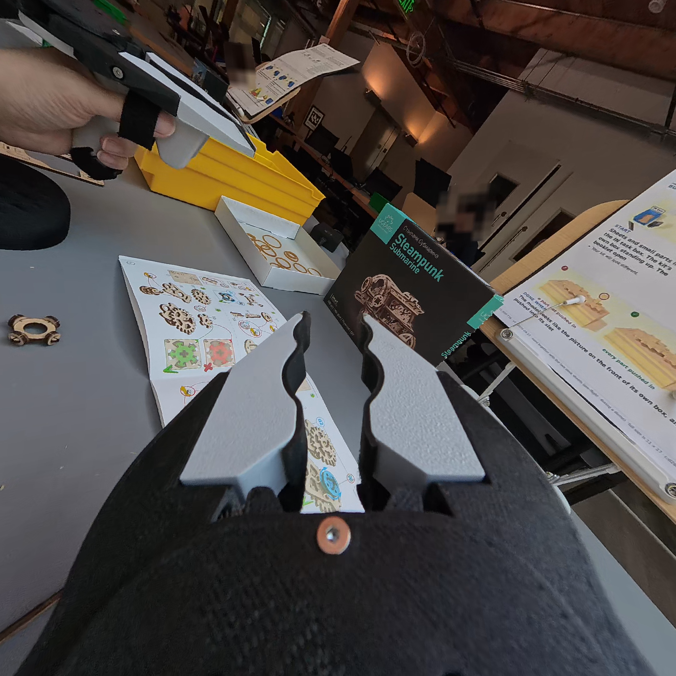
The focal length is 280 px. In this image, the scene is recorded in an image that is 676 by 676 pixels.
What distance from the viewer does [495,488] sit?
2.41 inches

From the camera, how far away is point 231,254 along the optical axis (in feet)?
1.318

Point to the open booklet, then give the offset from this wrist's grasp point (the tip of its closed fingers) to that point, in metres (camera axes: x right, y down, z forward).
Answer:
[205, 321], offset (-0.116, -0.001, 0.097)

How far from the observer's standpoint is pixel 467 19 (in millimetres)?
4017

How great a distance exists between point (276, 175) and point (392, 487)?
513 mm

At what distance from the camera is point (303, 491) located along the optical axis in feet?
0.668

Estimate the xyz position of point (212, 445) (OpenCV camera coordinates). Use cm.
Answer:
(-3.1, 2.7, 7.1)

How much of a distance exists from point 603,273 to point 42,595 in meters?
0.515

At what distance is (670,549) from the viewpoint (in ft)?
8.984

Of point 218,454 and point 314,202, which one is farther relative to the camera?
point 314,202

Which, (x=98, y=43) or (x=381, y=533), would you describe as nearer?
(x=381, y=533)

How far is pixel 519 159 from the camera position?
13.528ft

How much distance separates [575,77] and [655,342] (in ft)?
18.035

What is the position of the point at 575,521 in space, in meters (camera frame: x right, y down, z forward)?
(0.337, 0.261, 0.403)

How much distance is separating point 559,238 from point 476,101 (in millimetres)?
6483

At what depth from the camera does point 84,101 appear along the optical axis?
20.5cm

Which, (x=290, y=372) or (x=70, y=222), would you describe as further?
(x=70, y=222)

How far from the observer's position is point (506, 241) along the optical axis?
13.810 ft
